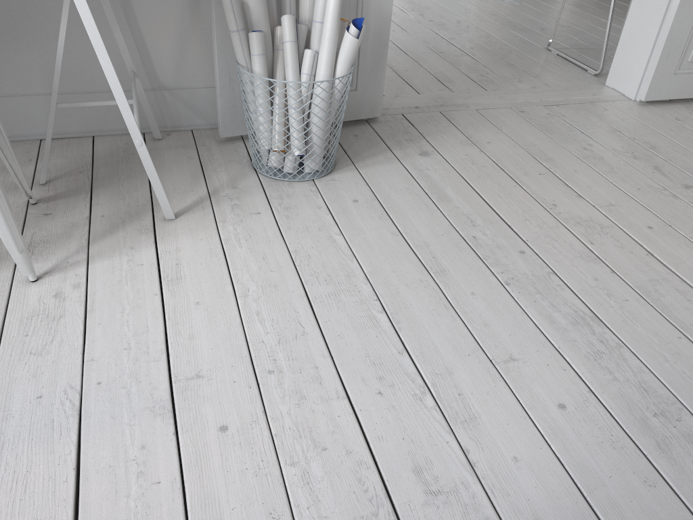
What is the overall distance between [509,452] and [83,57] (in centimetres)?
182

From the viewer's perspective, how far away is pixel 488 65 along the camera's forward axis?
10.4 ft

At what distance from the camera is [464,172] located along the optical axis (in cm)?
213

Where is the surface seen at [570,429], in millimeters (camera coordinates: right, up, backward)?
(454, -349, -1219)

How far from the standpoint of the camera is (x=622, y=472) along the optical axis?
114 centimetres

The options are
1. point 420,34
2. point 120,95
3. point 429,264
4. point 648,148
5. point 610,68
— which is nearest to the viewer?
point 120,95

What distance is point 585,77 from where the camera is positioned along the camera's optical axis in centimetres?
311

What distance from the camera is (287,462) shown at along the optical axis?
111 centimetres

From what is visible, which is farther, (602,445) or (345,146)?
(345,146)

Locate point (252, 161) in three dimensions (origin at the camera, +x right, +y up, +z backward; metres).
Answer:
(-0.33, 0.33, -2.08)

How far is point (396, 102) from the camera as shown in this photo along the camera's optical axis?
263cm

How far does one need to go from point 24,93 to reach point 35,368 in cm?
119

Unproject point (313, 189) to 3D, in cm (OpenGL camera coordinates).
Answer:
(-11, 22, -195)

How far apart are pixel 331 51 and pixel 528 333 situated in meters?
1.04

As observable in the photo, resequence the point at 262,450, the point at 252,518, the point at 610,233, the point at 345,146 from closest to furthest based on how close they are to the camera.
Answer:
the point at 252,518, the point at 262,450, the point at 610,233, the point at 345,146

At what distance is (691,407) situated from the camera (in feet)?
4.23

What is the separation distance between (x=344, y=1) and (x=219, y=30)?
0.46 metres

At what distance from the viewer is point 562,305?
1.54 meters

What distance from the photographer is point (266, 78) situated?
1763mm

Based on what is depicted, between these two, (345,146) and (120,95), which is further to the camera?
(345,146)

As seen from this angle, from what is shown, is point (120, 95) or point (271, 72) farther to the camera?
point (271, 72)

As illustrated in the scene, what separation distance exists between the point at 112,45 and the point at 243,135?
0.53 meters

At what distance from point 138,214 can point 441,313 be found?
0.93 m
